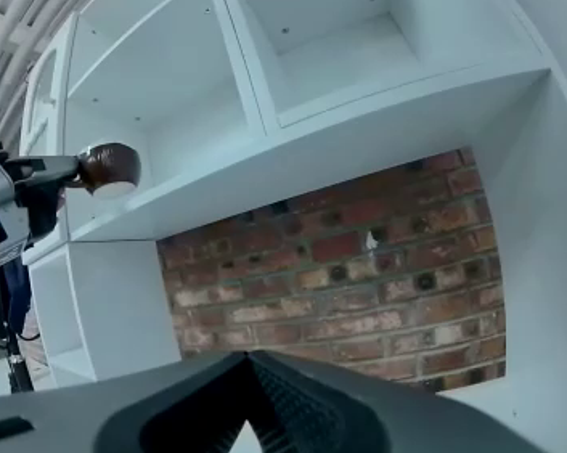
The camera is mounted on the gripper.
how far is the spot at (x=286, y=166) from the spot at (x=434, y=100) in real life

17.1 cm

How far is the spot at (x=55, y=331) beyond the spot at (x=434, y=100) as seen from the camera?

23.7 cm

Work out how far the spot at (x=286, y=166) is from the camera's viewpoint.

29.0 cm

How far is the spot at (x=360, y=150) from where the picture was taken?

29.5 cm

Range to the spot at (x=42, y=275)?

43.9 cm

Estimate how far from the lens the spot at (x=118, y=249) is.

44.1 cm

